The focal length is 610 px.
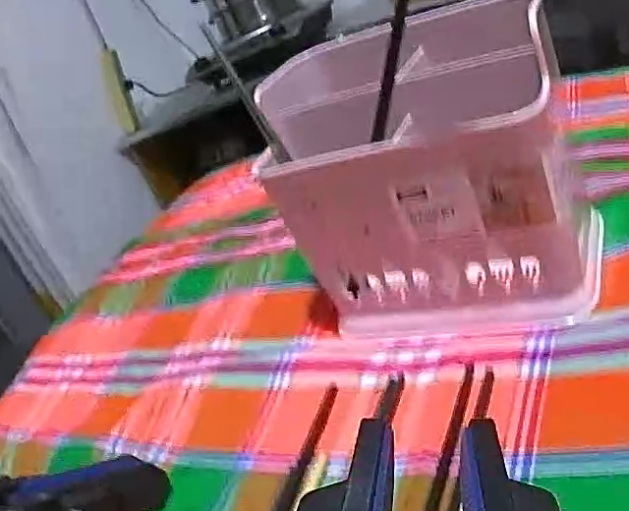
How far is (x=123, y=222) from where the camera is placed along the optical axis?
1577mm

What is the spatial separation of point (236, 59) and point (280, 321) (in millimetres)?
1147

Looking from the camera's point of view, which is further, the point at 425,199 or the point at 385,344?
the point at 385,344

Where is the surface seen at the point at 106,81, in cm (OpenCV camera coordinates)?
(-57.3, -46.7, 152.5)

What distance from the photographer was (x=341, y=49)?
333 mm

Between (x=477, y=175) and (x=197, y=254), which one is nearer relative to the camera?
(x=477, y=175)

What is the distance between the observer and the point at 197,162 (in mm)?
1709

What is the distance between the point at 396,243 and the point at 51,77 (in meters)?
1.391

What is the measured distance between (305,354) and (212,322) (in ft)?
0.331

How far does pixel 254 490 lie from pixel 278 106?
197 millimetres

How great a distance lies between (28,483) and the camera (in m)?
0.207

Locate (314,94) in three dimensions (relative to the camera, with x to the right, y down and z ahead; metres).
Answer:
(-0.001, -0.092, 0.342)

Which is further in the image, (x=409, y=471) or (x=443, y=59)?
(x=443, y=59)

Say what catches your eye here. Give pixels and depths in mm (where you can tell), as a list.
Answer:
- pink slotted utensil holder (435, 208): 265 mm
- black chopstick (401, 20)

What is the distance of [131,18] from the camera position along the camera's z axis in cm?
163.7

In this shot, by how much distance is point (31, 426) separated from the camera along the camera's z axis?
0.421 metres

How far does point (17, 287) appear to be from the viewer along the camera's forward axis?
1.999 meters

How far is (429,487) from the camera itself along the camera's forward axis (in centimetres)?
22.6
